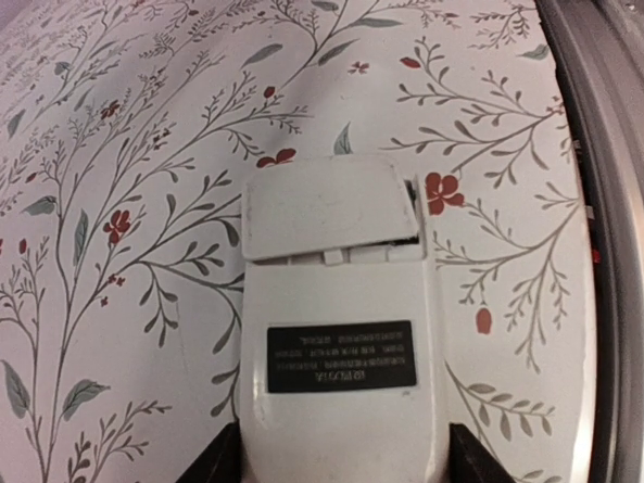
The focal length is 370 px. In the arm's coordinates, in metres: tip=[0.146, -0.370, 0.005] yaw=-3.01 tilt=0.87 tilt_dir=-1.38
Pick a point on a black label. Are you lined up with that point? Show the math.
Black label: at (349, 357)
Where the gripper would land if lowered vertically: (345, 442)
Gap right in the image ≈ 0.002 m
Gap up in the image ≈ 0.022 m
Image right, in the arm's axes = (cos(yaw), sin(yaw)) = (cos(-3.01), sin(-3.01)) = (-0.991, -0.131)
Image up, in the arm's axes = (-sin(yaw), cos(yaw)) = (0.131, -0.991)
Move = gap right * image right + gap up * image up = 0.002 * (-0.991, -0.131) + 0.022 * (0.131, -0.991) = (0.001, -0.022) m
Goal = tip + move = (0.146, -0.370) + (0.001, -0.022) = (0.147, -0.392) m
Length of the move = sqrt(0.001^2 + (-0.022)^2) = 0.022 m
Lined up (within 0.02 m)? 0.022 >= 0.02, so no
